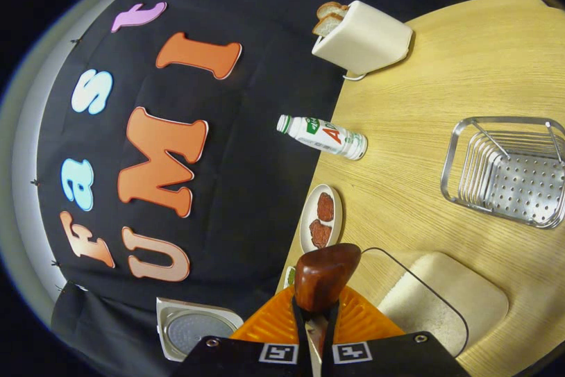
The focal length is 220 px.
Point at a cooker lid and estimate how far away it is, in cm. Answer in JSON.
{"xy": [193, 326], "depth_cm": 37.2}
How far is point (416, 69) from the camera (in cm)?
31.4
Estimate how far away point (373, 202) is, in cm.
38.2
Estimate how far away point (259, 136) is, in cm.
65.8
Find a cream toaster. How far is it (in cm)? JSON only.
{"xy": [361, 37], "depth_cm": 30.0}
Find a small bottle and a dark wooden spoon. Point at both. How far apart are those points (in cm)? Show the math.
Small bottle: at (321, 135), depth ≈ 38.9 cm
Dark wooden spoon: at (321, 277), depth ≈ 8.8 cm
Difference in the image plane ≈ 14.6 cm
Depth difference = 38.9 − 8.8 = 30.1 cm
Straight-line distance = √(difference in the image plane² + depth difference²) = √(14.6² + 30.1²) = 33.5 cm
